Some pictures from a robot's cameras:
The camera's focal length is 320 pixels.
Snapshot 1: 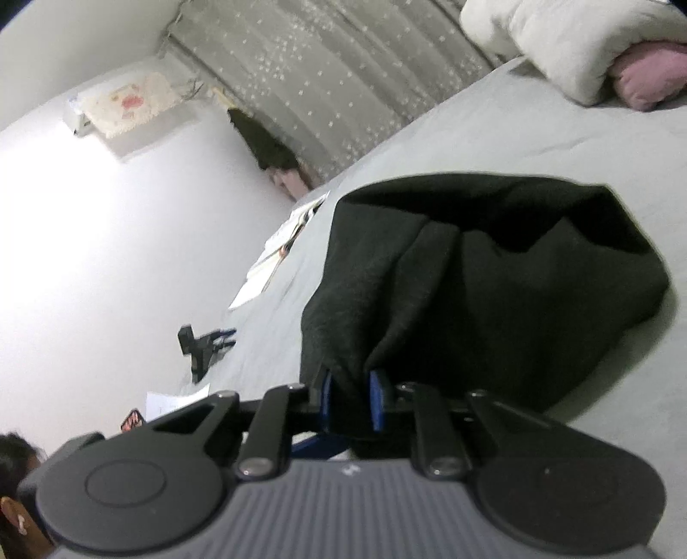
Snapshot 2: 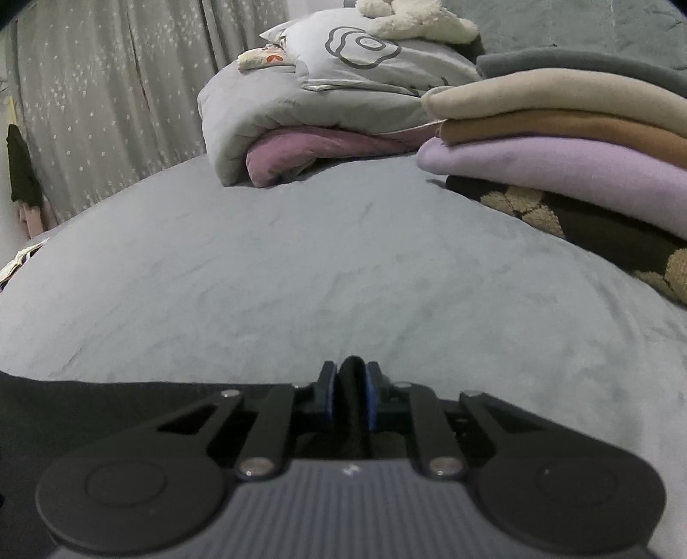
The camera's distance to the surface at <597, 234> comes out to 7.6 in.
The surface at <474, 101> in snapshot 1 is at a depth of 33.9 in.
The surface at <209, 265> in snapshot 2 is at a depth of 11.8 in.
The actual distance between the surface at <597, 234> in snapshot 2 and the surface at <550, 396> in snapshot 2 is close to 6.3 in.
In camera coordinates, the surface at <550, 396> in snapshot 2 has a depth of 4.8 in.
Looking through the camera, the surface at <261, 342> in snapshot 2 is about 7.6 in away.
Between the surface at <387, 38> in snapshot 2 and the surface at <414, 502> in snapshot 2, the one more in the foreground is the surface at <414, 502> in snapshot 2.
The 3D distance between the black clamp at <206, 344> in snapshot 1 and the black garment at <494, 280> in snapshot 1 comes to 36.2 in.
